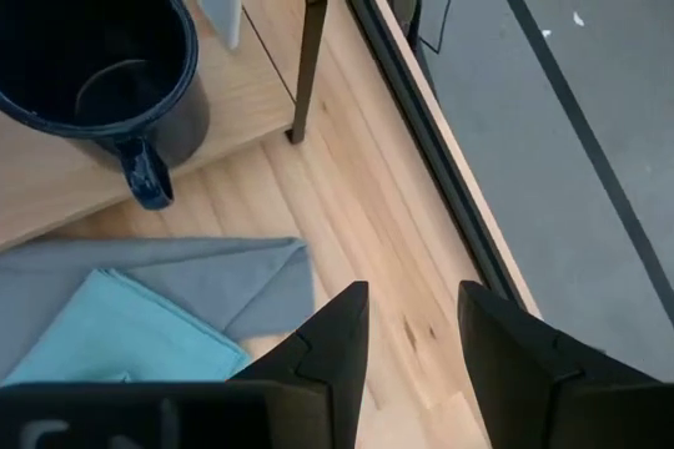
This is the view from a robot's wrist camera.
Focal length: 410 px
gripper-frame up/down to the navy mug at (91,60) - 7 centimeters up
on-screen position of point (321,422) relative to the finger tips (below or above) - below
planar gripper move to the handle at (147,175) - 14 centimeters left and 0 centimeters up
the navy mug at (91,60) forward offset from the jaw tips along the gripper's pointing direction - 19 centimeters
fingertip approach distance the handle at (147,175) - 12 centimeters
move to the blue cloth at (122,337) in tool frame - 19 centimeters left, 12 centimeters down and 14 centimeters forward
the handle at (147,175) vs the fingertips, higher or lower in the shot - higher
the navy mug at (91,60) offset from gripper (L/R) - 20 centimeters left
